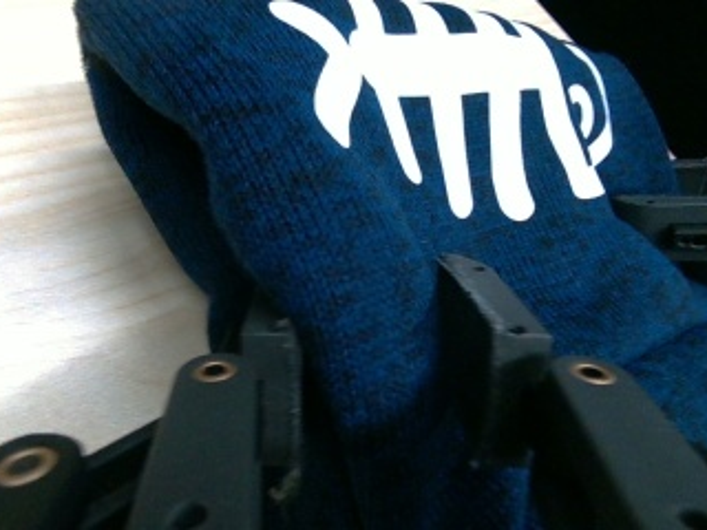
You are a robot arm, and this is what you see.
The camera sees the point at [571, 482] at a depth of 6.2cm.
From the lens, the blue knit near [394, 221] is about 7.9cm away.
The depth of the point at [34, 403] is 8.8cm.
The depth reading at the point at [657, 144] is 19.1cm.
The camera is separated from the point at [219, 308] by 8.8cm.
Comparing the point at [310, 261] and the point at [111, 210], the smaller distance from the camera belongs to the point at [310, 261].
